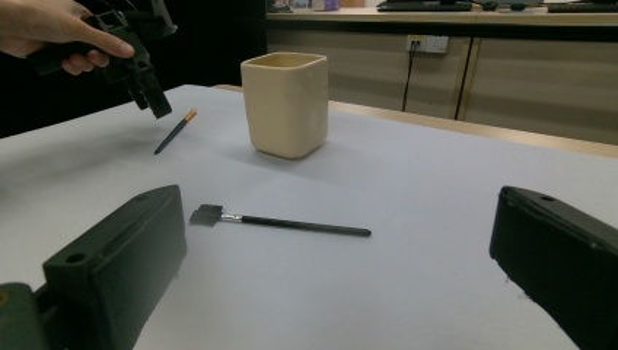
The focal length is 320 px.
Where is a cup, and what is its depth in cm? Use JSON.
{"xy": [284, 76], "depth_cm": 33.0}
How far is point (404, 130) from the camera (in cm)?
45.7
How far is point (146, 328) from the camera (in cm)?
19.8
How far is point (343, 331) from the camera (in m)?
0.19
